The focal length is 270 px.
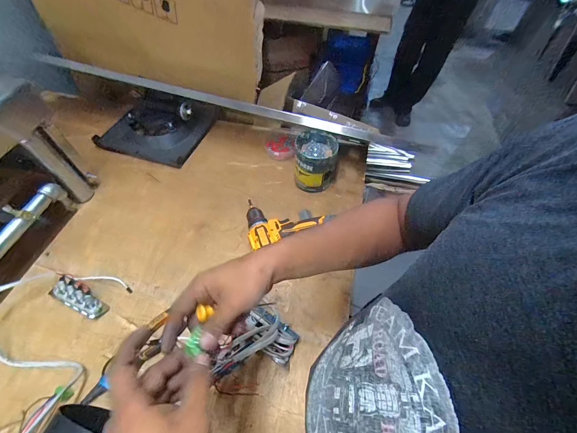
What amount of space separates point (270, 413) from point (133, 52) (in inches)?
42.60

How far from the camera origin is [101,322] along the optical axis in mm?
546

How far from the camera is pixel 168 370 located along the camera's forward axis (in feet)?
0.872

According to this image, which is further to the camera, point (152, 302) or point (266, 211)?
point (266, 211)

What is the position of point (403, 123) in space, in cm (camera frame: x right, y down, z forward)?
(98.3, -79.5, 230.9)

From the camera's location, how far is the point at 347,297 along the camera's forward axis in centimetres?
59.3

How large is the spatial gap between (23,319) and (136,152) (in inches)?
18.93

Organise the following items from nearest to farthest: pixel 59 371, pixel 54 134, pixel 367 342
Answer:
pixel 367 342 < pixel 59 371 < pixel 54 134

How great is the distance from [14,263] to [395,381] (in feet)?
2.696

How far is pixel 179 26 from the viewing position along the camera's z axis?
0.748m

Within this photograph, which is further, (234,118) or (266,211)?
(234,118)

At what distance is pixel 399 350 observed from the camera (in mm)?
213

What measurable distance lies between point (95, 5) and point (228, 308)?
37.96 inches

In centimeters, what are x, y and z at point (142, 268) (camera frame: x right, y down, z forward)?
(-33.1, 11.8, 61.0)

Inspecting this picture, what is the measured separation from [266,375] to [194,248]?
31.7cm

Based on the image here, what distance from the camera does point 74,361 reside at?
0.503 m

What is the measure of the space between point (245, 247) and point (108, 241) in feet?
1.070

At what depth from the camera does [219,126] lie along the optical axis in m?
0.847

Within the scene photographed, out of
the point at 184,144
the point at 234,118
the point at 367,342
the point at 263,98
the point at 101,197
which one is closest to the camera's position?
the point at 367,342

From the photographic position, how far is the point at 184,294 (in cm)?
29.3

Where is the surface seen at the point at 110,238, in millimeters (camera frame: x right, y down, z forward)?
(-428, 52, 649)

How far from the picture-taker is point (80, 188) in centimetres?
69.7

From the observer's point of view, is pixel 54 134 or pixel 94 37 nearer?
pixel 54 134
